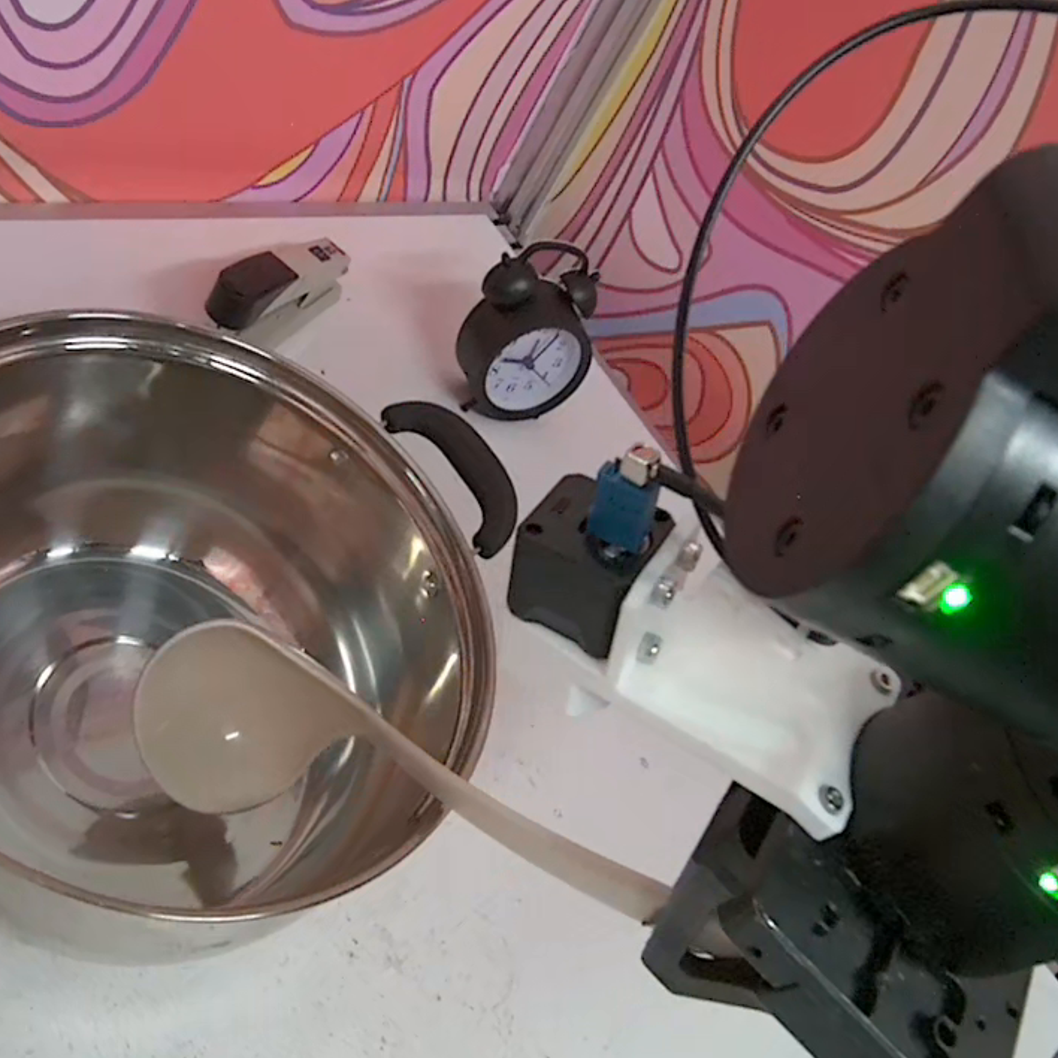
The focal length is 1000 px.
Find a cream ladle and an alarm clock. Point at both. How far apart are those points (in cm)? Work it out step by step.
Cream ladle: pixel (244, 710), depth: about 40.1 cm
Alarm clock: pixel (522, 336), depth: about 66.6 cm
Offset in the image plane: about 24.9 cm
Depth offset = 66.6 - 40.1 = 26.5 cm
Distance = sqrt(offset in the image plane^2 + depth offset^2) = sqrt(24.9^2 + 26.5^2) = 36.4 cm
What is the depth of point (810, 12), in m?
0.713
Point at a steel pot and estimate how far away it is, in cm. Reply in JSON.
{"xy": [94, 478], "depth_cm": 46.7}
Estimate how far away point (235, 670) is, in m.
0.395
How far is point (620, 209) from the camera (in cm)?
86.6
